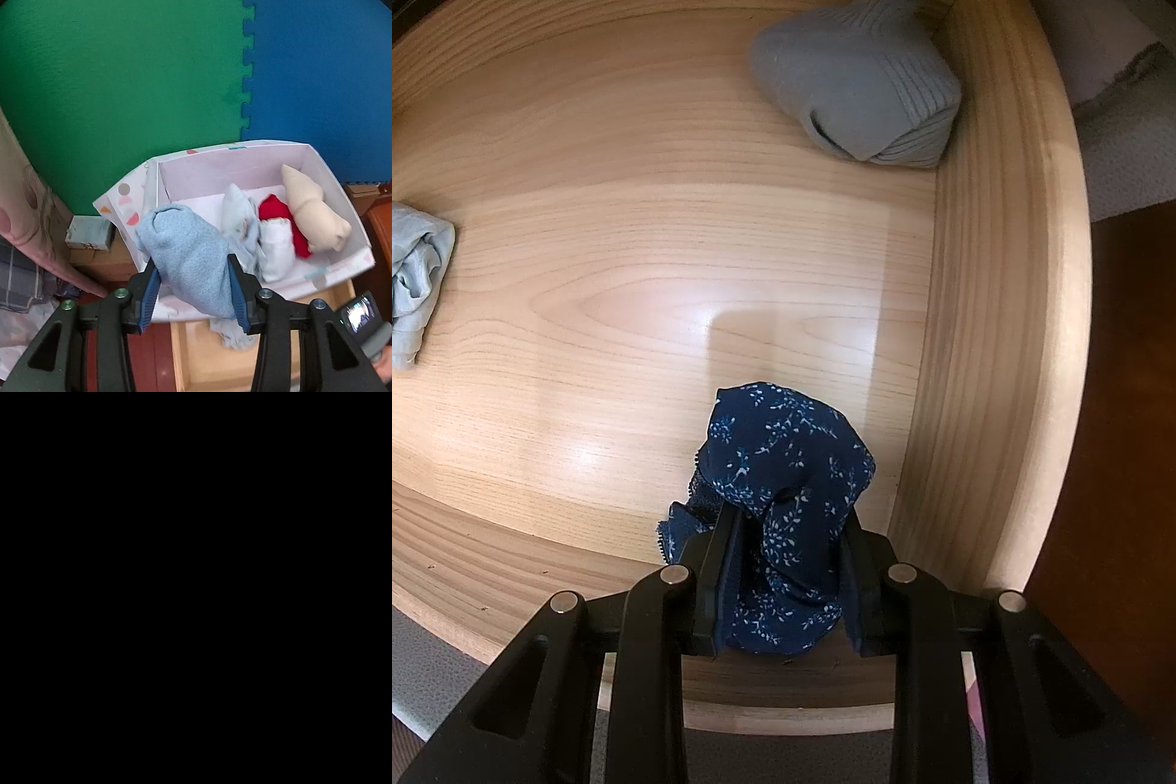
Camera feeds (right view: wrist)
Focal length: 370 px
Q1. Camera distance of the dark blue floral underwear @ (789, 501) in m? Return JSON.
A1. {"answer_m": 0.094}

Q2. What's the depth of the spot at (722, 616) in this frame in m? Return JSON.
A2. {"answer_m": 0.071}

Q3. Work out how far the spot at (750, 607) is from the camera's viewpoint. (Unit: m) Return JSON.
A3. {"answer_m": 0.097}

